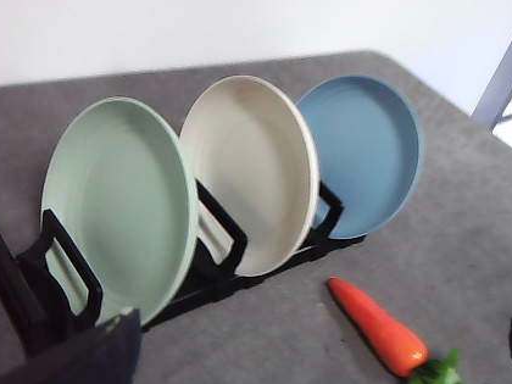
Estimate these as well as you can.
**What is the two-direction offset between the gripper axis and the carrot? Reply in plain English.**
Adjust 6.8 cm to the right and 24.6 cm down.

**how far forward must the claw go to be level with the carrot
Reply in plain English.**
That'd be 35.7 cm.

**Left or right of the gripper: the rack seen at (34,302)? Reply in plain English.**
Left, I think.

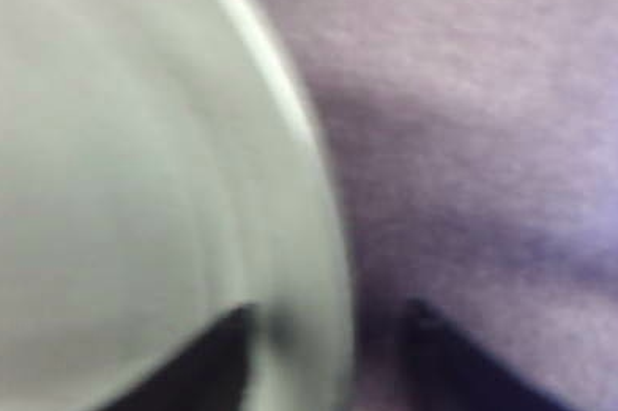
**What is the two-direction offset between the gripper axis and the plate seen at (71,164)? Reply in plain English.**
Adjust 4.9 cm to the left and 2.7 cm up.

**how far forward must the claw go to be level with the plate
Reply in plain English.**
That'd be 1.4 cm.

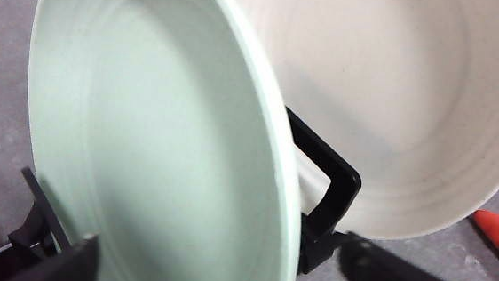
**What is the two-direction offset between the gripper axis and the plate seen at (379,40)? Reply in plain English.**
Adjust 8.7 cm to the right and 5.8 cm up.

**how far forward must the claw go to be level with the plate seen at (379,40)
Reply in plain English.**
That'd be 11.7 cm.

